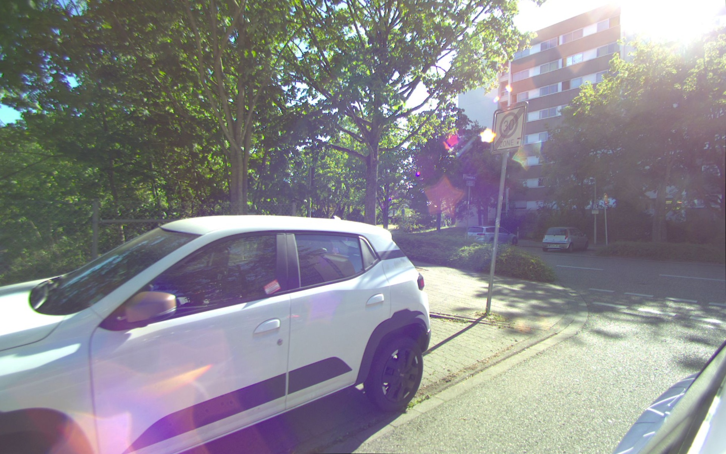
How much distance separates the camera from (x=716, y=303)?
6955 millimetres

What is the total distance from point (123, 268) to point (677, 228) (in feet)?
107

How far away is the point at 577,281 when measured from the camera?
9647 mm

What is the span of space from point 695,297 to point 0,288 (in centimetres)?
1059

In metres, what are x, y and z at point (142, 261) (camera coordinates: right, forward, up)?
(-1.19, 2.07, -0.21)

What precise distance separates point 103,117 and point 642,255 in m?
22.3

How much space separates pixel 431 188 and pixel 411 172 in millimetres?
6022

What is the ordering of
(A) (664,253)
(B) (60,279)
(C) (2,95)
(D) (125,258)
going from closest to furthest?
(D) (125,258), (B) (60,279), (C) (2,95), (A) (664,253)

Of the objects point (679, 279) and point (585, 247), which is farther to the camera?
point (585, 247)

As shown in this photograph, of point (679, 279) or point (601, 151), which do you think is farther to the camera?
point (601, 151)

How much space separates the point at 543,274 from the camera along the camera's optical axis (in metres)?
9.80

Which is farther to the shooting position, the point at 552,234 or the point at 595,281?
the point at 552,234

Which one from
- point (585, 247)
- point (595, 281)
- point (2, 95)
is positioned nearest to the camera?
point (2, 95)

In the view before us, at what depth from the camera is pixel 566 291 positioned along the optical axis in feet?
26.3

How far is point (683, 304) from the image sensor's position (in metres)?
6.87

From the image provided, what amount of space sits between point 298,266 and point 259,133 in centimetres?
430

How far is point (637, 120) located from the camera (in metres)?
17.1

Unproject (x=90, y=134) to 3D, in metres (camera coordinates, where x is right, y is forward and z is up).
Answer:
(-5.37, 7.53, 1.70)

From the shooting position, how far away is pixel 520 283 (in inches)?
346

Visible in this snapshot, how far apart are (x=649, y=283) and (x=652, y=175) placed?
51.5 feet

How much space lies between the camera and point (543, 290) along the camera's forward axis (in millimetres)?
7979

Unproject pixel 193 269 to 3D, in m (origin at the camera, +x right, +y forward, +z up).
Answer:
(-1.32, 3.01, -0.36)

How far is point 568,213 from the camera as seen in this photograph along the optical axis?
31007 millimetres
